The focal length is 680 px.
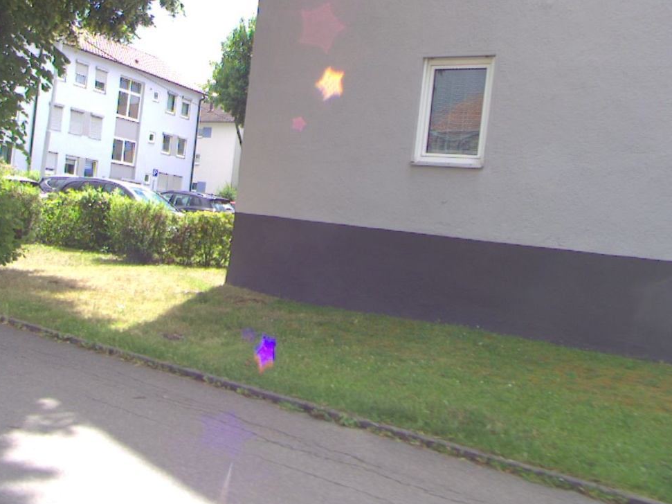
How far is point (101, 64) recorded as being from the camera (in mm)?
38895

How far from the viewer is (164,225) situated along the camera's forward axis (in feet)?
45.4

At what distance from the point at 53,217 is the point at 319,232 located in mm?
7912

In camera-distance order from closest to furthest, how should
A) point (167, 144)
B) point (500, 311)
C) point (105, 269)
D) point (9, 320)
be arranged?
point (9, 320)
point (500, 311)
point (105, 269)
point (167, 144)

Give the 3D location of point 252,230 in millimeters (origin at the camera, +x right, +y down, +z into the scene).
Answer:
(-1318, -319, 10628)

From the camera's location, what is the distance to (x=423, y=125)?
947cm

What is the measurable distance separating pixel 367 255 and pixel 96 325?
409 cm

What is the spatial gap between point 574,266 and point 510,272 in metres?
0.74

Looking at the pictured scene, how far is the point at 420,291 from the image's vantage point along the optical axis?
9.31 m

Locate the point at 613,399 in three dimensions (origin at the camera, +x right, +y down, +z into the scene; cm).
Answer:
(234, 120, 609)

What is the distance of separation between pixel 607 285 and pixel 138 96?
38504 millimetres

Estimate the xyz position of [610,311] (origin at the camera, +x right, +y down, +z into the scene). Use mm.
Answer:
(3141, 649, 8261)

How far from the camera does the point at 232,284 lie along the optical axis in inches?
422

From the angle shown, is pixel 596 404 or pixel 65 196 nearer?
pixel 596 404

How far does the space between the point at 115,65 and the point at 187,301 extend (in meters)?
34.8

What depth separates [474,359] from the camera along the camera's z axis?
23.1 ft

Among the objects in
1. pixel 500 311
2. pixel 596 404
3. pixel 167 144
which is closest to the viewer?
pixel 596 404

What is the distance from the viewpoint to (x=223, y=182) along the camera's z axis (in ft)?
214

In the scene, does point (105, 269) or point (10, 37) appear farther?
point (105, 269)

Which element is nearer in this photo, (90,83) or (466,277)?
(466,277)

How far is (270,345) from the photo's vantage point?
23.5ft

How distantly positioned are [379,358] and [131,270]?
5.75 m

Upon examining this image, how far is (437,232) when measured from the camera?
9.25m
